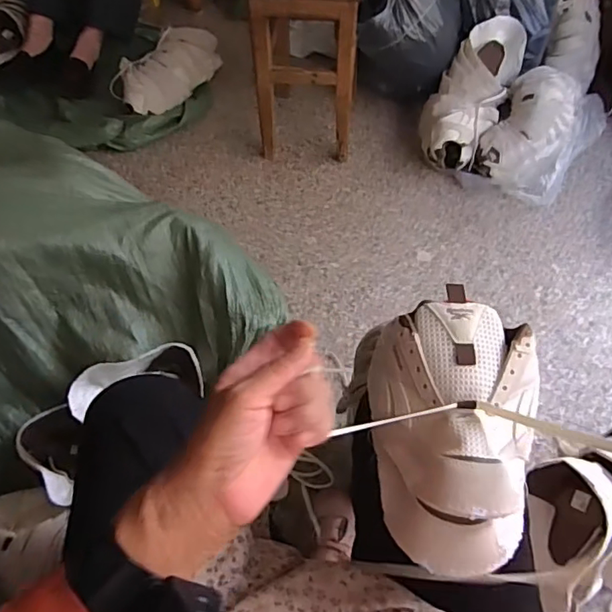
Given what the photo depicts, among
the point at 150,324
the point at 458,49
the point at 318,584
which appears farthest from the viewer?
the point at 458,49

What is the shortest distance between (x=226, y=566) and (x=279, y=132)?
44.79 inches

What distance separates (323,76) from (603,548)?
98.8 cm

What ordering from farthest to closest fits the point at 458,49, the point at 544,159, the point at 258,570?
the point at 458,49, the point at 544,159, the point at 258,570

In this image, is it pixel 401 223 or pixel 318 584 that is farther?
pixel 401 223

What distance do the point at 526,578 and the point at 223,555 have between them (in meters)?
0.24

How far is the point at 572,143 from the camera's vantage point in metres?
1.21

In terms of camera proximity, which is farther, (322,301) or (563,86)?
(563,86)

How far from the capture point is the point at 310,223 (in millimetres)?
1181

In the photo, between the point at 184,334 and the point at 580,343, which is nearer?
the point at 184,334

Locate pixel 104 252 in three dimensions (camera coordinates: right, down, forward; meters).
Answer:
(-0.312, -0.085, 0.827)

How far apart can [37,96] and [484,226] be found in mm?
1197

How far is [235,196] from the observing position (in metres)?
1.23

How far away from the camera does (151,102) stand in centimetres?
131.4

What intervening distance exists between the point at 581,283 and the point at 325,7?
30.52 inches

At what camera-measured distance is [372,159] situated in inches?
51.84

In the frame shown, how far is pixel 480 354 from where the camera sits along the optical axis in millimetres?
425

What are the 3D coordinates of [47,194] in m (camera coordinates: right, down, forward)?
(-0.396, -0.173, 0.814)

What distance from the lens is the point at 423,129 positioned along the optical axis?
1.26 m

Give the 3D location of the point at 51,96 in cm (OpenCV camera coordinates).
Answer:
(-67.9, -56.4, 140.7)

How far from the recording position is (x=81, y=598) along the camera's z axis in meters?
0.28

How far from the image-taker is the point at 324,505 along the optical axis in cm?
80.6

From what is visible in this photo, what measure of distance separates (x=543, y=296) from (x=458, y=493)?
817 mm
